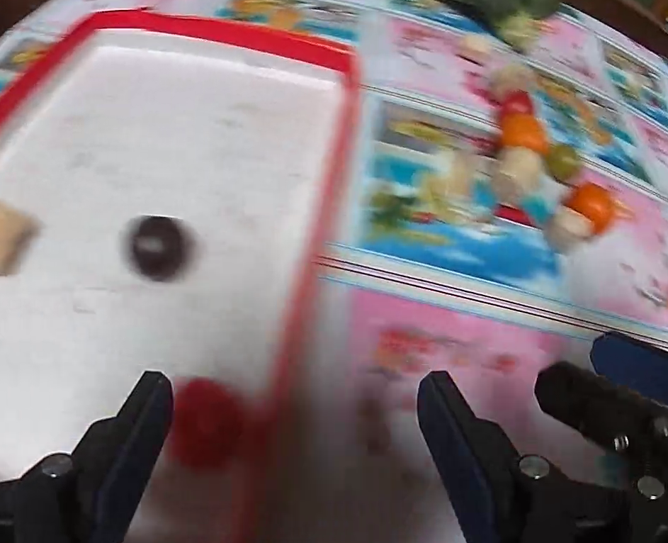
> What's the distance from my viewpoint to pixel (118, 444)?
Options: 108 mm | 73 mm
73 mm
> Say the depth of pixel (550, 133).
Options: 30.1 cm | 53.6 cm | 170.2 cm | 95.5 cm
30.1 cm
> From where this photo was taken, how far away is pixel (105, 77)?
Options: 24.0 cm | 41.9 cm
24.0 cm
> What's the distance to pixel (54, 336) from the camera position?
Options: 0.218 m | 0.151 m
0.151 m
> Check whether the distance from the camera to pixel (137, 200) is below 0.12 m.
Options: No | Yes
No
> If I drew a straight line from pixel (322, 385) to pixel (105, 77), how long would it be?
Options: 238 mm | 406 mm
238 mm
